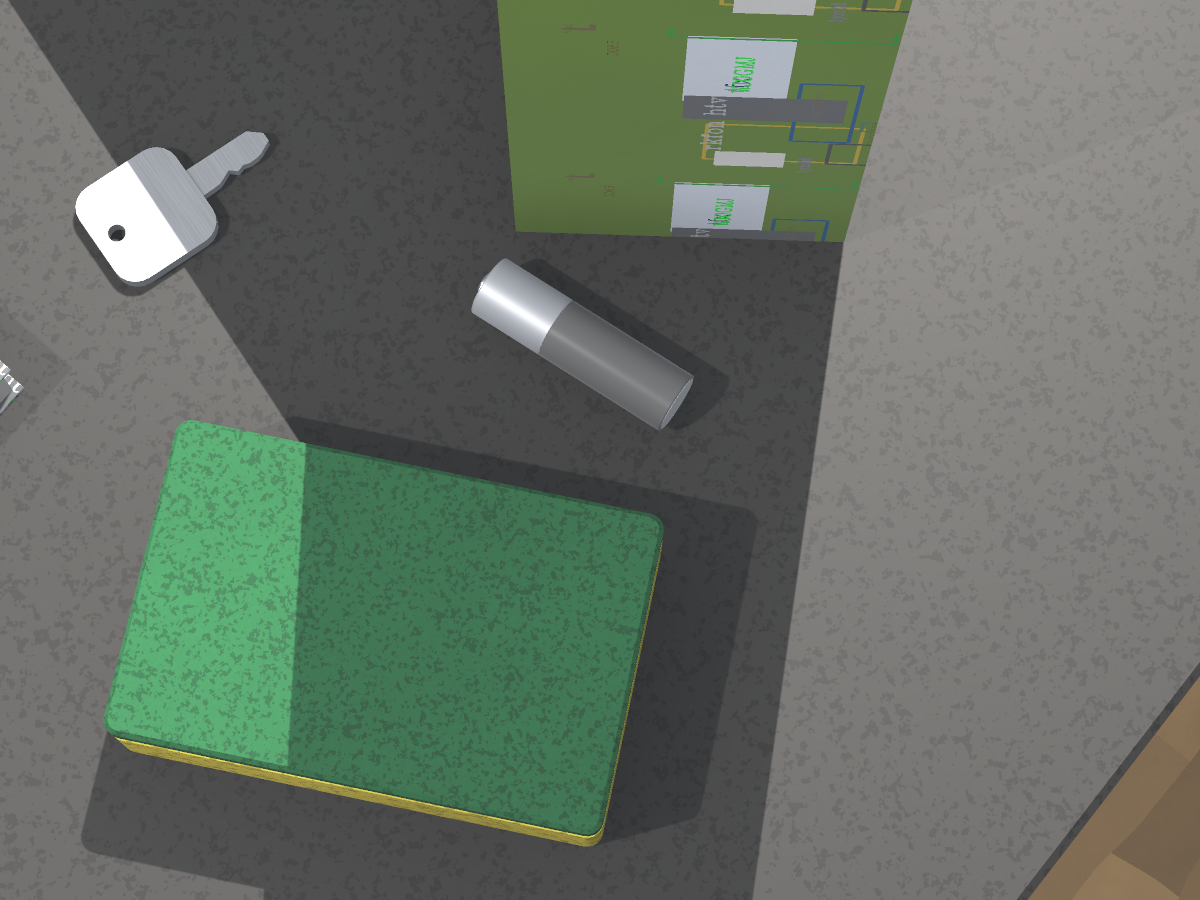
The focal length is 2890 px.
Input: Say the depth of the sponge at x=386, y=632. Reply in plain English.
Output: Its depth is about 60.3 cm.
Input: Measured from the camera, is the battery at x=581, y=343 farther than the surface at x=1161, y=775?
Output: no
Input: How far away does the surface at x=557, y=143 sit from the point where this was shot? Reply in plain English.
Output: I'd say 59.4 cm.
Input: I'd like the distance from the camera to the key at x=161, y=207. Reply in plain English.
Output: Approximately 65.0 cm.
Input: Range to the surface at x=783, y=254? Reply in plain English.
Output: Somewhere near 65.2 cm.
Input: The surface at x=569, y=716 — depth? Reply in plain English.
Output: It's 59.9 cm away.
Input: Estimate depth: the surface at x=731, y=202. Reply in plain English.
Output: Maybe 62.7 cm.
